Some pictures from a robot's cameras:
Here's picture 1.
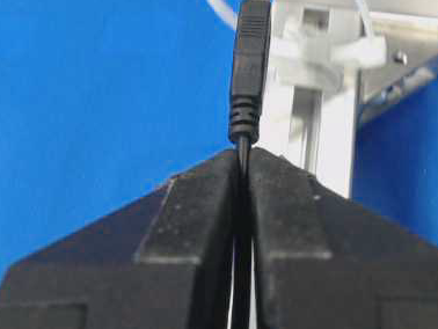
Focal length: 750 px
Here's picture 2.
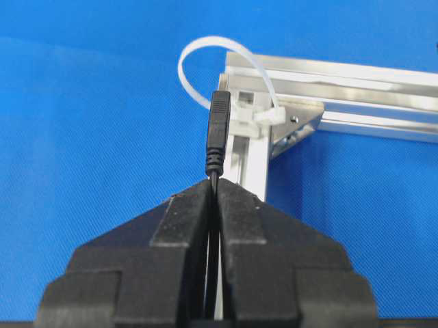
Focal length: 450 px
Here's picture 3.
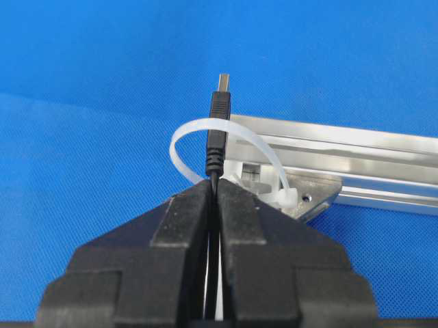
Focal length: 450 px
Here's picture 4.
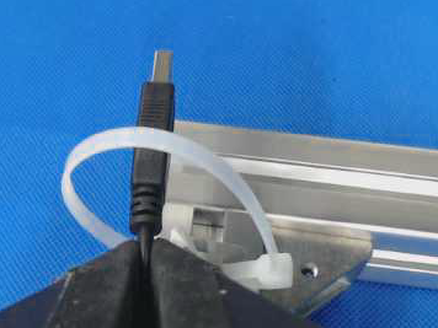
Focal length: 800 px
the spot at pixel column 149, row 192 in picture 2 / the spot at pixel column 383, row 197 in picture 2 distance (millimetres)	123
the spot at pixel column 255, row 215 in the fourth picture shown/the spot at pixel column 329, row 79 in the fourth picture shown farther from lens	spot at pixel column 329, row 79 in the fourth picture shown
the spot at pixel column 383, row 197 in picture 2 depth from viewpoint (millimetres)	235
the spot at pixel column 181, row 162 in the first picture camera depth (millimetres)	230
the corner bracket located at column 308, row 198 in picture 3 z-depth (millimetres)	200
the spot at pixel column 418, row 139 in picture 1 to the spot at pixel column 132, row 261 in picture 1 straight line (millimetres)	157
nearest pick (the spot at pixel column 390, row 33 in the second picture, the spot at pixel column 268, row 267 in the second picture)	spot at pixel column 268, row 267 in the second picture
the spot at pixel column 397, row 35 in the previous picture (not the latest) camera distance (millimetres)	275
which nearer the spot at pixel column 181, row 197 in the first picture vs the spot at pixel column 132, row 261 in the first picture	spot at pixel column 132, row 261 in the first picture
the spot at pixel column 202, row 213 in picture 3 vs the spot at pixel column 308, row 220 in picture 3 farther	spot at pixel column 308, row 220 in picture 3
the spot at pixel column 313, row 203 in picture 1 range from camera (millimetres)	114
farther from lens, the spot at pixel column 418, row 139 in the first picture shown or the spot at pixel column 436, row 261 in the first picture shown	spot at pixel column 418, row 139 in the first picture shown
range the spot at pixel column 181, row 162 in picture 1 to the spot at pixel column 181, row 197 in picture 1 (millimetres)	112
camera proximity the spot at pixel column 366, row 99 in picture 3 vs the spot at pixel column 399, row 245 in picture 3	spot at pixel column 399, row 245 in picture 3
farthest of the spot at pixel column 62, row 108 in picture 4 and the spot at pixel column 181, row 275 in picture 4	spot at pixel column 62, row 108 in picture 4
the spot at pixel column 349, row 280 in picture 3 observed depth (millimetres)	79
